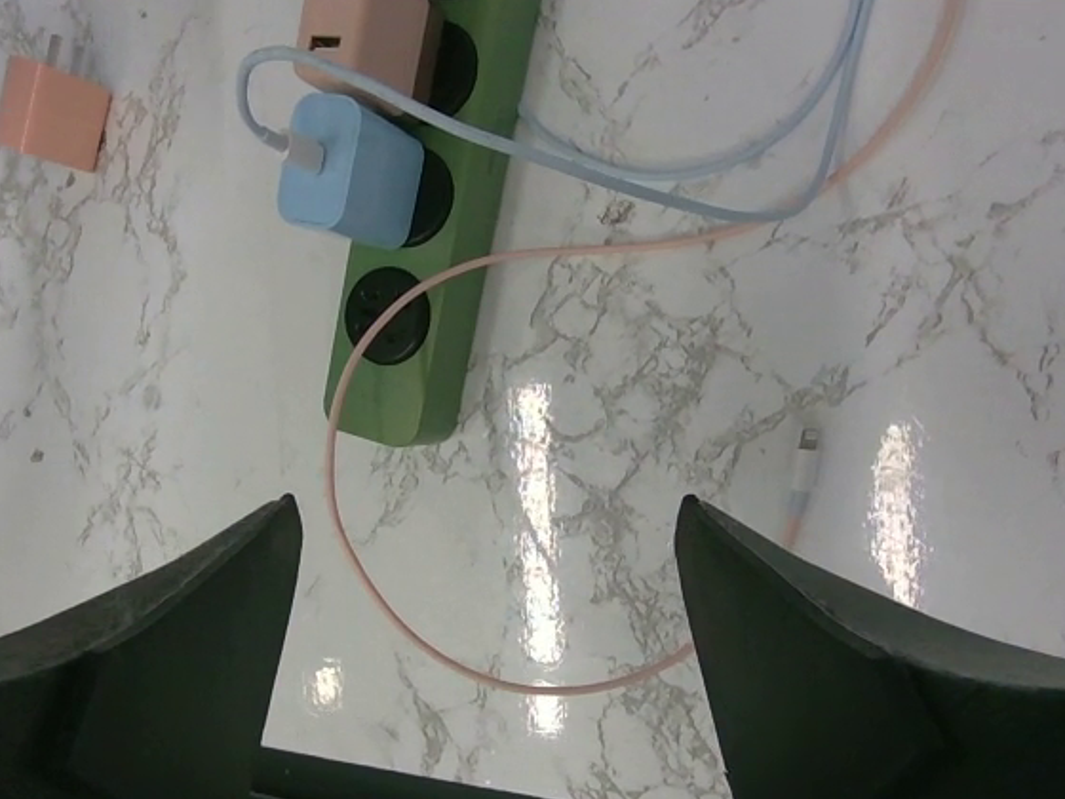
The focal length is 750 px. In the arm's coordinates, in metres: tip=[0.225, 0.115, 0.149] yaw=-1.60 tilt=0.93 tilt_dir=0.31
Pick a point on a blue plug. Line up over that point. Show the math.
Blue plug: pixel (348, 185)
Going straight down, the gripper lands at: (641, 467)
Error right in the image: about -0.074 m
Error up in the image: about 0.093 m
Image right, in the arm's axes = (cos(yaw), sin(yaw)) = (cos(-1.60), sin(-1.60)) = (-0.029, -1.000)
Image up, in the arm's axes = (-sin(yaw), cos(yaw)) = (1.000, -0.029)
Move = error right * image right + error up * image up = -0.074 * (-0.029, -1.000) + 0.093 * (1.000, -0.029) = (0.095, 0.071) m
Target = tip + move = (0.225, 0.115) + (0.095, 0.071) = (0.320, 0.186) m
Distance to move = sqrt(0.095^2 + 0.071^2) = 0.119 m
Already lined up (within 0.02 m)? 0.119 >= 0.02, so no
